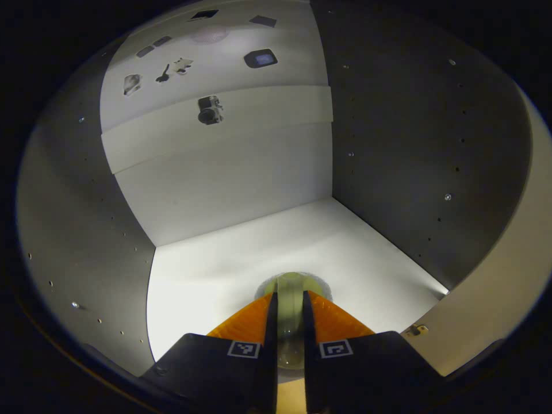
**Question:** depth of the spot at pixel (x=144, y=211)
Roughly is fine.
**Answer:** 10 inches

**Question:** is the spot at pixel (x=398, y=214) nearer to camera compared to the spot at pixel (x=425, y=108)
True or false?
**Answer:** False

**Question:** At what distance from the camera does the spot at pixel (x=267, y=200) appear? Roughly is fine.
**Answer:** 12 inches

